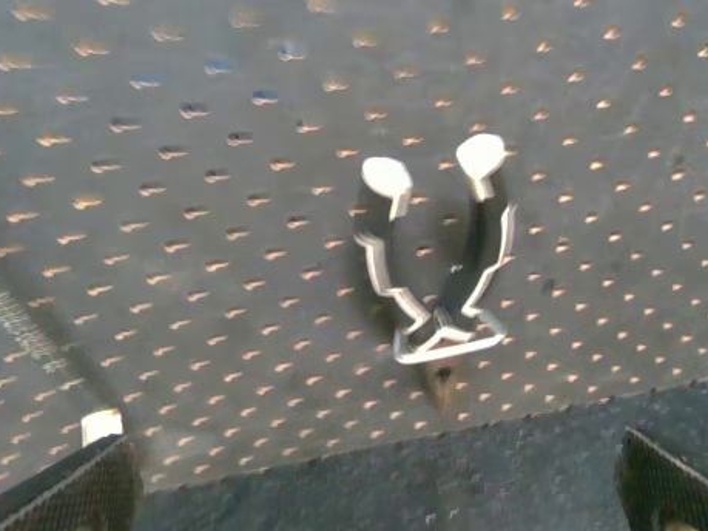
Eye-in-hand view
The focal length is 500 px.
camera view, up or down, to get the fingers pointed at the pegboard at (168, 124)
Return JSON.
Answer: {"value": "up"}
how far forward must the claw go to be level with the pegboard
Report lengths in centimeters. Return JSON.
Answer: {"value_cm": 11.2}
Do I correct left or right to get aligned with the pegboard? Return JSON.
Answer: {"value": "left"}
